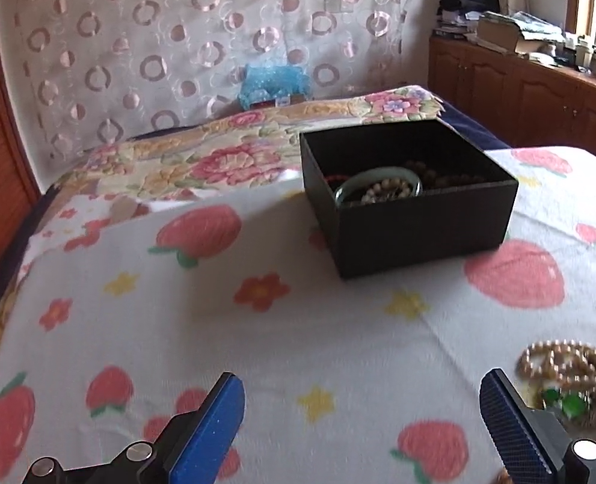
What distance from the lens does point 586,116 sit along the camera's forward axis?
1.052 metres

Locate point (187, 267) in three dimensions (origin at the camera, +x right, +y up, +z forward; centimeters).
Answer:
(-8.3, -1.7, 26.8)

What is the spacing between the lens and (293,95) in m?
1.817

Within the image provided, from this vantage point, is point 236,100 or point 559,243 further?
point 236,100

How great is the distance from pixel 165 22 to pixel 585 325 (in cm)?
207.0

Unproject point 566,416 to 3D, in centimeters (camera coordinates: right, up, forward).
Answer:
(13.1, -8.6, 13.3)

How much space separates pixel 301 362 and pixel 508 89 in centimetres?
178.8

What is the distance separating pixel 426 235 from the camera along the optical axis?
223mm

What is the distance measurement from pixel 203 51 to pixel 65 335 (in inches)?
75.01

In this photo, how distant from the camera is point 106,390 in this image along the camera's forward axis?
18.8cm

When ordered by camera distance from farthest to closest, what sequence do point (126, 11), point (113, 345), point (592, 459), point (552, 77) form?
point (126, 11)
point (552, 77)
point (113, 345)
point (592, 459)

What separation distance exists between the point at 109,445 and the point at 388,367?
0.525 feet

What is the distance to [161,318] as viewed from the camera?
229mm

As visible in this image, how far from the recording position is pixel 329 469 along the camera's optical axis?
0.141 metres

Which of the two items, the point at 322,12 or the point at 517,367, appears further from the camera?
the point at 322,12

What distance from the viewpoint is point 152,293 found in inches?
9.88

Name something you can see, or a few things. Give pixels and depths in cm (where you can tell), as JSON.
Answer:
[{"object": "black open box", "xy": [412, 198], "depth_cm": 20.4}, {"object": "green bangle", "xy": [376, 183]}, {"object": "wooden cabinet", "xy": [575, 105], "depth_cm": 109.1}, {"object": "flowered white cloth", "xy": [304, 321], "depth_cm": 21.3}]

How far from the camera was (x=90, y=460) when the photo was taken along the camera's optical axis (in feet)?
0.499
